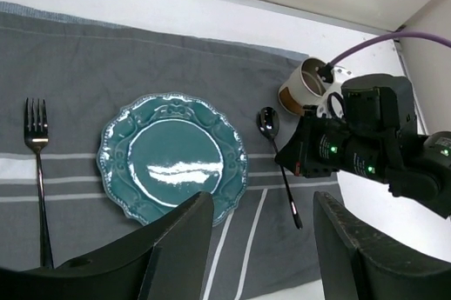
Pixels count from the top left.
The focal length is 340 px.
The lateral shift required before the jaws line up with the placemat @ (x=86, y=69) is 9.7 inches to the left.
Measured left/right from the fingertips, the teal plate @ (x=168, y=149) sits 5.6 inches to the left.
Centering the tool tip on the fork @ (x=37, y=138) calls for a sideways translation of 10.8 inches to the left.
Relative to the camera, the placemat @ (x=86, y=69) sits at a depth of 18.0 inches.
Only counting the approach direction, the teal plate @ (x=168, y=149) is forward of the fingertip plane by 9.2 inches.
Moving straight along its axis, the tool tip reaches the level of the fork @ (x=37, y=138) after 7.6 inches.
